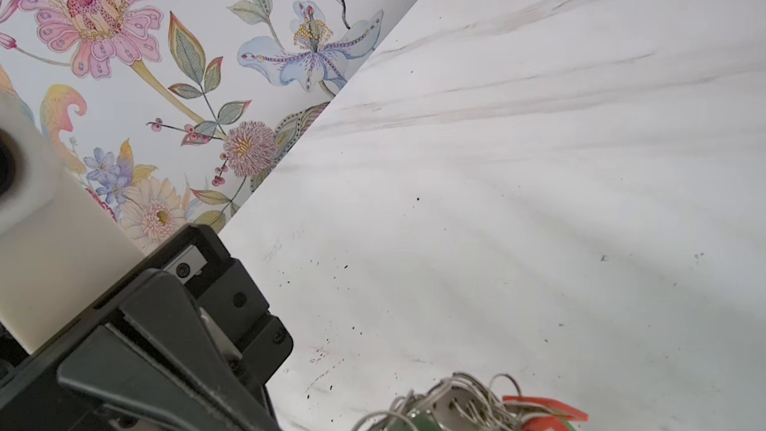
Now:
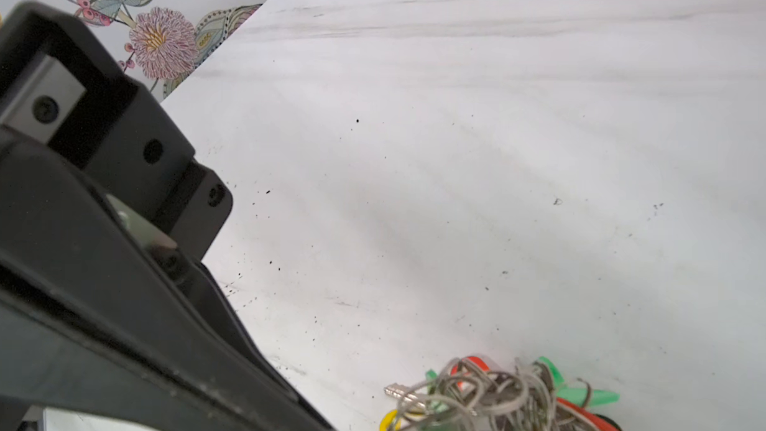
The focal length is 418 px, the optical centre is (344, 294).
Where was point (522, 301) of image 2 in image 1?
[579, 349]
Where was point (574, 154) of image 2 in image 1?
[616, 213]
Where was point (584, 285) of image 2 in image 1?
[636, 332]
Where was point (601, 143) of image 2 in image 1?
[640, 202]
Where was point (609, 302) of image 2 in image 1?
[660, 346]
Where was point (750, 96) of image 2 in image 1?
out of view
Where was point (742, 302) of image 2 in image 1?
out of view
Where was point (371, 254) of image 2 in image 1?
[440, 315]
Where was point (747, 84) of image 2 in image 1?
out of view
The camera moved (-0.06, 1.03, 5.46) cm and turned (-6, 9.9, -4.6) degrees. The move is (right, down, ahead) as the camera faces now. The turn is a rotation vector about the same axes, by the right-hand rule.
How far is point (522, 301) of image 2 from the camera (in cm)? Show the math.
In image 1: (579, 349)
Lens distortion: small
Without the rotation = (579, 349) rotated by (6, -9.9, 4.6) degrees = (487, 317)
Disparity in x = 487 - 522 = -35 px
Pixels from centre = 487 - 344 = 143 px
Depth = (focal length · move right - pixels from centre · move ahead) / disparity = (418 · (-0.06) - 143 · 5.46) / (-35) = (-25.08 - 780.78) / (-35) = -805.86 / (-35) = 23.0 cm
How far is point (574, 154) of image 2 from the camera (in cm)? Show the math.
In image 1: (616, 213)
Lens distortion: small, but non-square pixels can throw off triangulation
Depth by eye ≈ 26.2 cm
